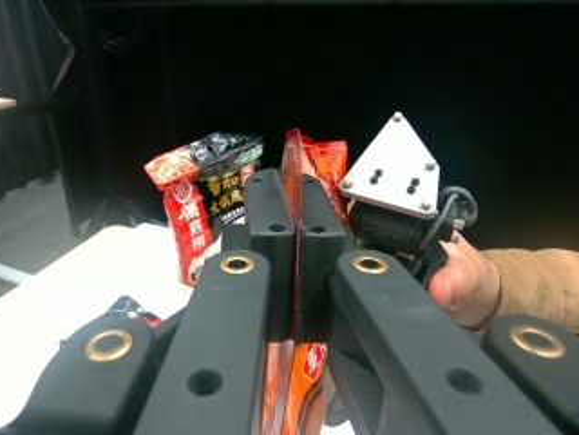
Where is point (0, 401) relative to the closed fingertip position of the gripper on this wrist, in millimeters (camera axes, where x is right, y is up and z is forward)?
(-285, -190, 260)

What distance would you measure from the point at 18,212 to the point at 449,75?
220.7 cm

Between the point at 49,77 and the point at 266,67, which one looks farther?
the point at 49,77

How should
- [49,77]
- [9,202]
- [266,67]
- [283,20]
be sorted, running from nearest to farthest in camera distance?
[283,20] → [266,67] → [49,77] → [9,202]

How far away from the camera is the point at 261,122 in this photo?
3.692 ft

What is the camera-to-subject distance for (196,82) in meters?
1.16

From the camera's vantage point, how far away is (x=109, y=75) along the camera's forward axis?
4.178ft

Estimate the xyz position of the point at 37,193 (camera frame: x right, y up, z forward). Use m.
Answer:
(-1.567, 0.152, 2.299)

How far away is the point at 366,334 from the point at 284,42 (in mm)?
1040

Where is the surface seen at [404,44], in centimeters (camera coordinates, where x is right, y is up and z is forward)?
(25.1, 38.2, 89.1)

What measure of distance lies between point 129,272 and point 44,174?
2300mm

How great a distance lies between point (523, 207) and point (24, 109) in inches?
56.53

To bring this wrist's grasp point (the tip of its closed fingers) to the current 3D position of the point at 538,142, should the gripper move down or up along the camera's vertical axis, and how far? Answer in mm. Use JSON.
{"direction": "up", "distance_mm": 153}

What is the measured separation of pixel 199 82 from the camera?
115.5 centimetres

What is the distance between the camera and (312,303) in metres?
0.09

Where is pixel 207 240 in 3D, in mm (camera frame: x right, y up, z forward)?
(-100, -27, 465)

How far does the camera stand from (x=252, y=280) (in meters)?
0.07

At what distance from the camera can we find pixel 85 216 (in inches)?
60.22

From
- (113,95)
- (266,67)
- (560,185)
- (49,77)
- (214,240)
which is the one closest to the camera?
(214,240)

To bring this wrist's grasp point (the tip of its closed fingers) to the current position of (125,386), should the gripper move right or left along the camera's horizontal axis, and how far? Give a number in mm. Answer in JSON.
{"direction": "left", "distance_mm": 16}

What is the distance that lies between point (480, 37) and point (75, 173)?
136.9 cm

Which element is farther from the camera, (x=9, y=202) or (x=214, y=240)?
(x=9, y=202)

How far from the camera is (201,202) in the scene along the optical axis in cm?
45.2

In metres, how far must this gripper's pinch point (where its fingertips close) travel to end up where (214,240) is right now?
0.38

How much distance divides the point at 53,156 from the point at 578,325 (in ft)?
9.21

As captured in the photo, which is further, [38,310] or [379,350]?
[38,310]

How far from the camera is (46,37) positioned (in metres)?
1.75
